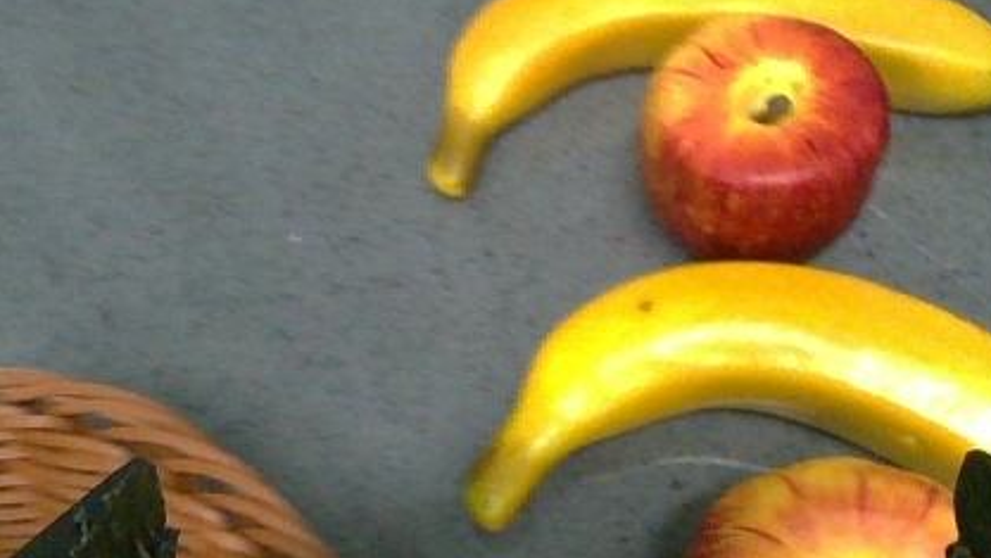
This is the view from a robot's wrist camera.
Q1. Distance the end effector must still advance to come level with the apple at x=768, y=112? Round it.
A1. roughly 16 cm

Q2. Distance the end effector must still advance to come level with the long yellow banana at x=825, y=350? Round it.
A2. roughly 12 cm

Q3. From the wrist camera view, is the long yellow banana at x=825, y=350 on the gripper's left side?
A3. no

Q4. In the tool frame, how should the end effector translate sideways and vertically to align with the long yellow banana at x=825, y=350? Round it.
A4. right by 8 cm; down by 7 cm

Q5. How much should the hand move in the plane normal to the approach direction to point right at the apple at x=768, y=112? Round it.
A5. right by 8 cm; down by 2 cm

